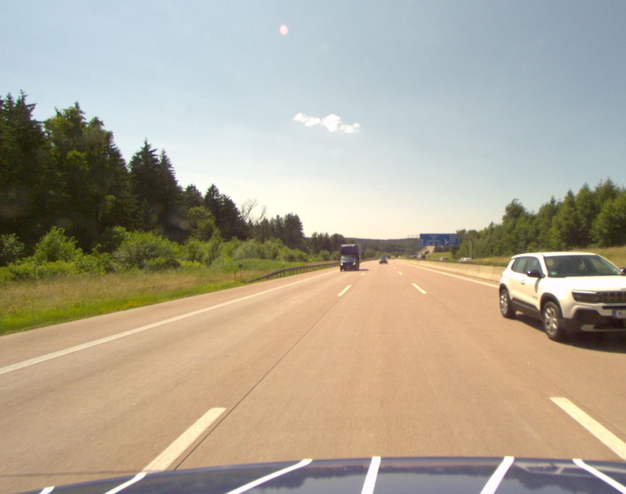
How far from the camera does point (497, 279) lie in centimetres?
950

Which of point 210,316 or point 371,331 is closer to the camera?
point 371,331

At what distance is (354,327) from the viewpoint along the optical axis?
9.17m

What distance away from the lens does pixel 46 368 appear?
23.4 ft

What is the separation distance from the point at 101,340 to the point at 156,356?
2615 mm

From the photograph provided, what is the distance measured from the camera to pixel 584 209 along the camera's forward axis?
63726 millimetres

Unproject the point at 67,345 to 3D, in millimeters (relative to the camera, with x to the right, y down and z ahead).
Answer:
(-4957, 2087, 9063)

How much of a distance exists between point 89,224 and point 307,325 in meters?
54.0

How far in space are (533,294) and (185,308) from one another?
1166cm

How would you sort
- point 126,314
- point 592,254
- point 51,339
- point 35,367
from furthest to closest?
point 592,254 → point 126,314 → point 51,339 → point 35,367

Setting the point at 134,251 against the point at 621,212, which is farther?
the point at 621,212

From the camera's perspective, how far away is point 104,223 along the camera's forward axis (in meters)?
67.9

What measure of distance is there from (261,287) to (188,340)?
14.8m

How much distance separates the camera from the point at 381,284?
22.9m

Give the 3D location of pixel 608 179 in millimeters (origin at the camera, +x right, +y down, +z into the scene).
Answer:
(52061, -11945, 61611)

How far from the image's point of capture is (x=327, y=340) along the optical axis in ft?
25.8

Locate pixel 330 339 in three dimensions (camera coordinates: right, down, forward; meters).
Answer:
(0.43, 1.91, 8.05)

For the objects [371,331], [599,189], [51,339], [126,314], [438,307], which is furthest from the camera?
[599,189]

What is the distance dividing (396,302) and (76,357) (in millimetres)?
9320

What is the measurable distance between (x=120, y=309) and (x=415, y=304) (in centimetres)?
1032

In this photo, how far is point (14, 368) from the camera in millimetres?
7304

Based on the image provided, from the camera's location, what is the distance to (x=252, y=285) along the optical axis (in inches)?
1024

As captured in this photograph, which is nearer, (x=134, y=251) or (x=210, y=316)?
(x=210, y=316)
